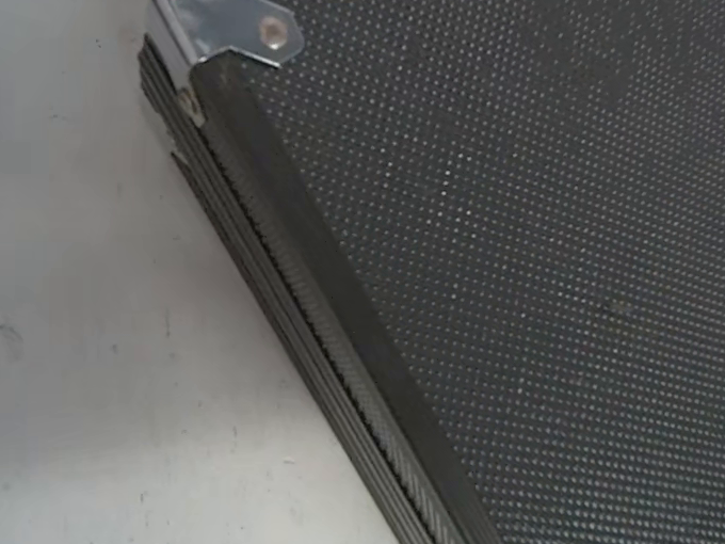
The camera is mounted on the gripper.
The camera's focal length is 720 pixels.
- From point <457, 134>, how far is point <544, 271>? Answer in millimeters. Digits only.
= 34
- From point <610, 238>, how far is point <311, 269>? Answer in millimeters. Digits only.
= 73
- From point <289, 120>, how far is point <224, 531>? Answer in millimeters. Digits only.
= 105
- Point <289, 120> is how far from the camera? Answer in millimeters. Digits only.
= 137
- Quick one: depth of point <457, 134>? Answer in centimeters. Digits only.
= 15.1
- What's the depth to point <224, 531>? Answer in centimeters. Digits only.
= 18.9
